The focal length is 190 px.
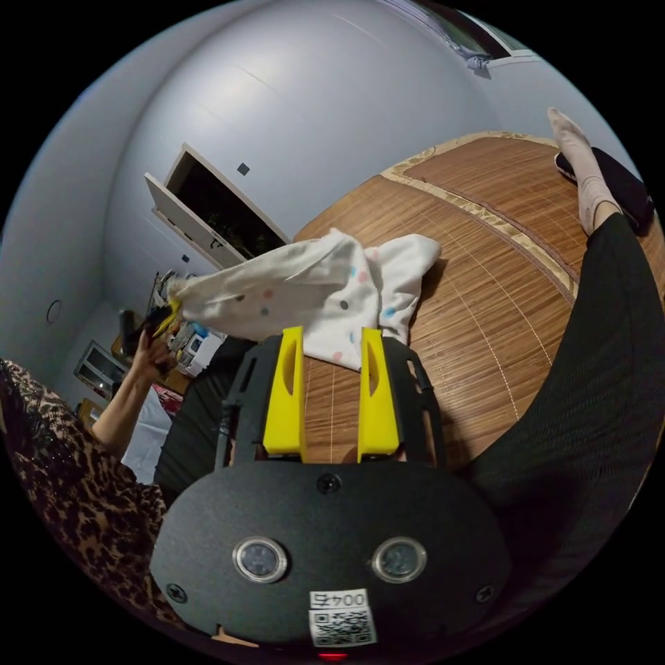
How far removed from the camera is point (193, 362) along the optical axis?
2.262 m

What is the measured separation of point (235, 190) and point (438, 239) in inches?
90.00

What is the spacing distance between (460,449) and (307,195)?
2185 millimetres

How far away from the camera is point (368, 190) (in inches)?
37.46

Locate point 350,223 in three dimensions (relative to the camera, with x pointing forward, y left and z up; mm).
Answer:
(777, -68, 509)

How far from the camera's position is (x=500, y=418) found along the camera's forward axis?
0.156m

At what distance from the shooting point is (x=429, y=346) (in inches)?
10.34

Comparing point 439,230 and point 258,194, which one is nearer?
point 439,230

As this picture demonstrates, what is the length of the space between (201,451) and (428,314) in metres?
0.536

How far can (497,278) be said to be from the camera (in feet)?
0.762

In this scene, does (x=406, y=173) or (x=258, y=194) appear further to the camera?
(x=258, y=194)

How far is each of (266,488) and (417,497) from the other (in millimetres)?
42

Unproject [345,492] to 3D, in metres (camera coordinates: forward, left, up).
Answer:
(0.043, -0.003, -0.042)

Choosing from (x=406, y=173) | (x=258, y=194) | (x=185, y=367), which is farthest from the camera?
(x=185, y=367)

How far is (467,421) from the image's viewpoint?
0.593ft

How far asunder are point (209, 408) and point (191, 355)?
2431 mm

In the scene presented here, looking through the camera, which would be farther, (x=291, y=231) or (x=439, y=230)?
(x=291, y=231)

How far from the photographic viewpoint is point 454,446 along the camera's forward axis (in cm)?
17.5

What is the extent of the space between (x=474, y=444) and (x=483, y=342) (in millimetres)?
128

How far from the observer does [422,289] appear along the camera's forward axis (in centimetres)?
32.6

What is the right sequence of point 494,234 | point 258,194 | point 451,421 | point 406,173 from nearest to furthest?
point 451,421, point 494,234, point 406,173, point 258,194

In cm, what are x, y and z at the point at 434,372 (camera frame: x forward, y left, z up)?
(24.0, -13.4, -4.6)

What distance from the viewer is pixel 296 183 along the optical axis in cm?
155.0
